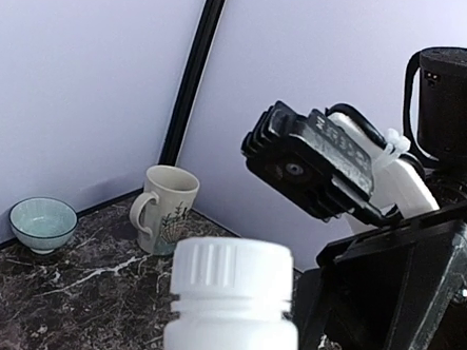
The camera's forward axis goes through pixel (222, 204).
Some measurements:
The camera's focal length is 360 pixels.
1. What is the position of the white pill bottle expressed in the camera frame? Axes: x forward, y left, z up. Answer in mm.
69, -1, -29
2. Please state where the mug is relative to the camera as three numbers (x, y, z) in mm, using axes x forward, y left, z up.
584, 105, -15
